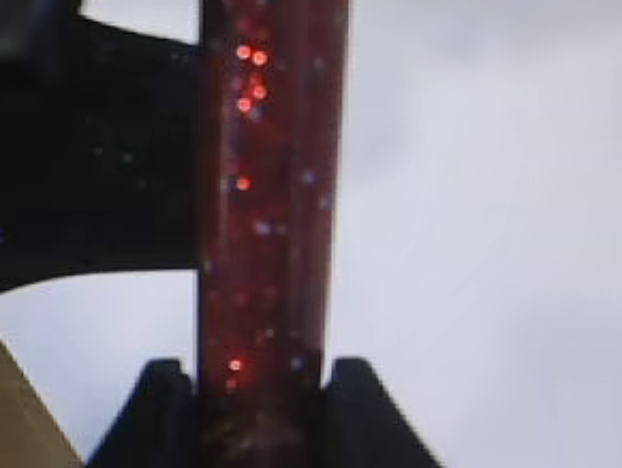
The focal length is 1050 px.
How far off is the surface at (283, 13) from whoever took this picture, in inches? Roughly 3.6 inches.
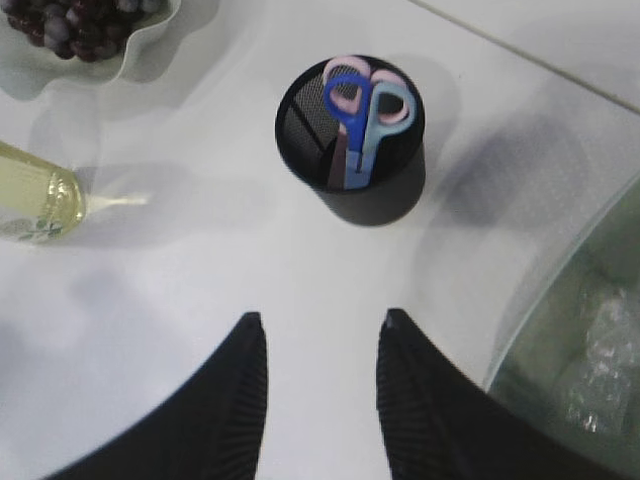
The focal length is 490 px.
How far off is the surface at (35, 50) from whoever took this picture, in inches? Roughly 17.2 inches.
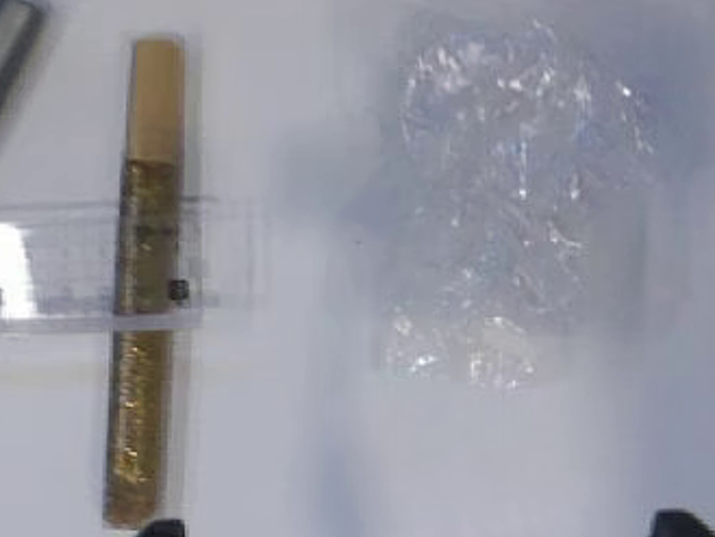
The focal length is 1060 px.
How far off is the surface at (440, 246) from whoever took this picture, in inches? Roughly 11.0 inches.
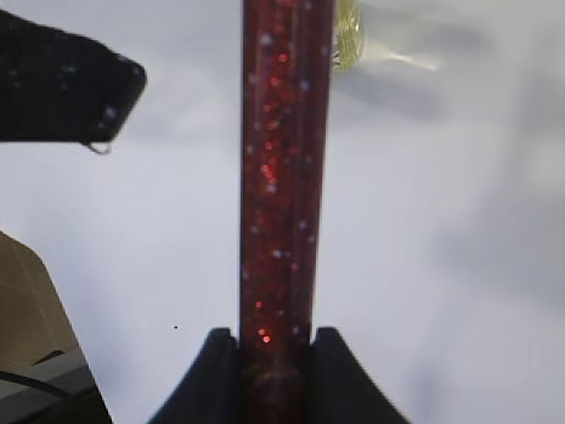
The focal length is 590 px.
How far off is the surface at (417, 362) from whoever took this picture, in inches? Roughly 14.8 inches.
